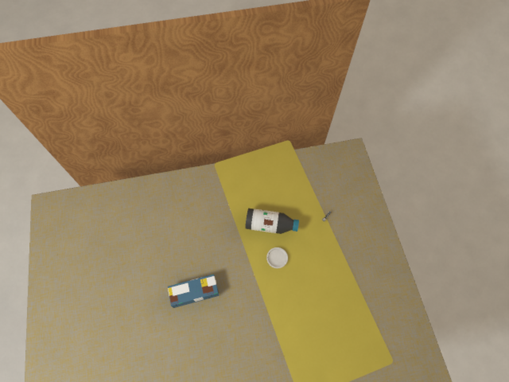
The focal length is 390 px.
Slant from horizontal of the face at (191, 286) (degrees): 0°
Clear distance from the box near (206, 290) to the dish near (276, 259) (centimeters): 13.5 cm
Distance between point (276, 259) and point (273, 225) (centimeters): 8.6 cm
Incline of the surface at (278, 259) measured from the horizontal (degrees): 0°
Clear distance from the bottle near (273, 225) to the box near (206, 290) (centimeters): 13.9 cm
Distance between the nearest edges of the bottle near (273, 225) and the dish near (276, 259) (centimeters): 3.5 cm
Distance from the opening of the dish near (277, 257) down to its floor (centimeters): 0.6 cm
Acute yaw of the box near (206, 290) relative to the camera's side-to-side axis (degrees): 15°
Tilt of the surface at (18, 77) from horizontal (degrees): 90°
